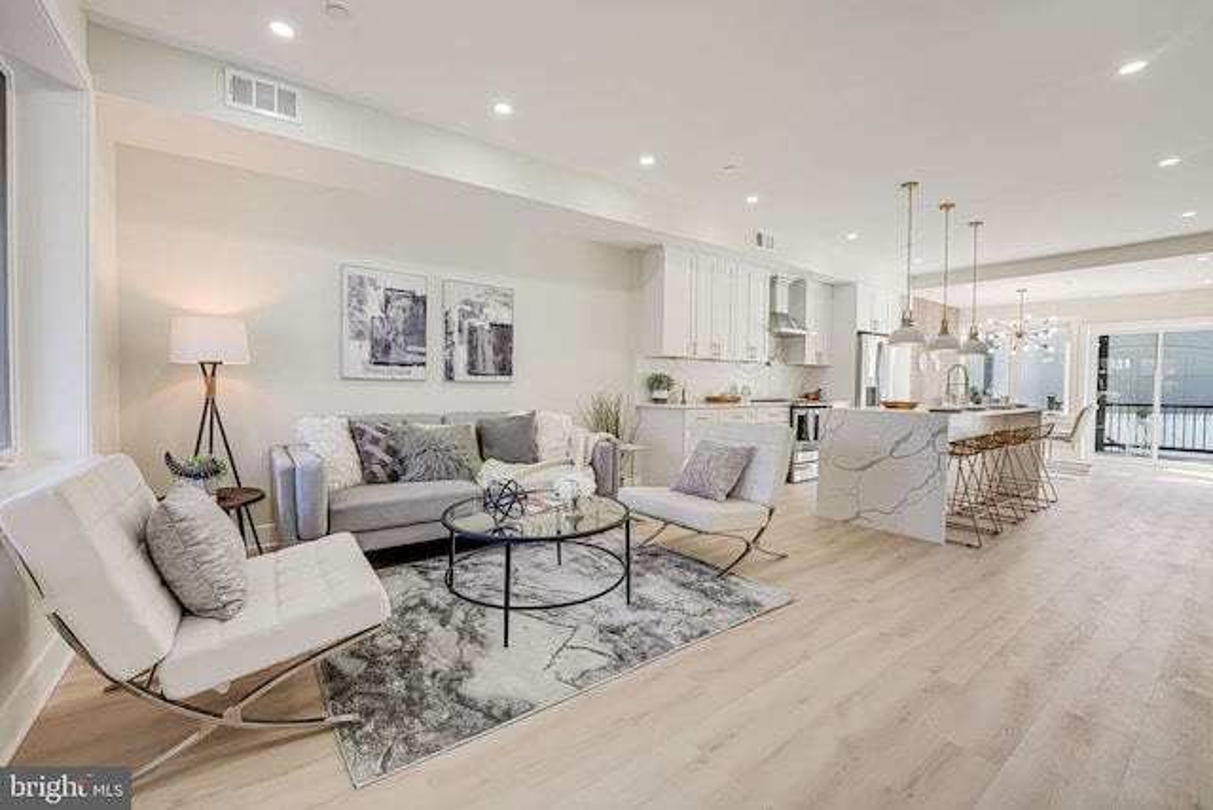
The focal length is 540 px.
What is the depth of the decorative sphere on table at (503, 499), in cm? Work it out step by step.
Edge pixels: (483, 497), (527, 497)
Actual size: about 23.8 cm
Apparent size = 527 - 483 = 44 px
Distance from the camera = focal length * actual size / apparent size = 540 * 23.8 / 44 = 292.1 cm
